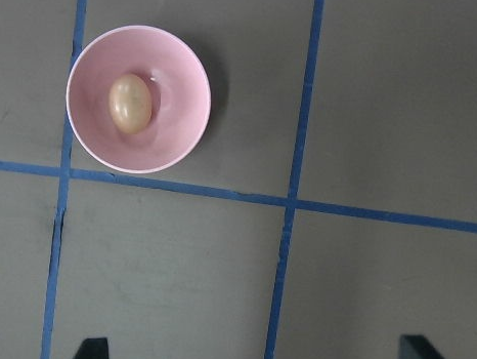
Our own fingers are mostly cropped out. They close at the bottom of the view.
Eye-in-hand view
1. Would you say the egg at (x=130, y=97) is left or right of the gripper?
left
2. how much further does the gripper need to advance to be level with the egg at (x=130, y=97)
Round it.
31 cm
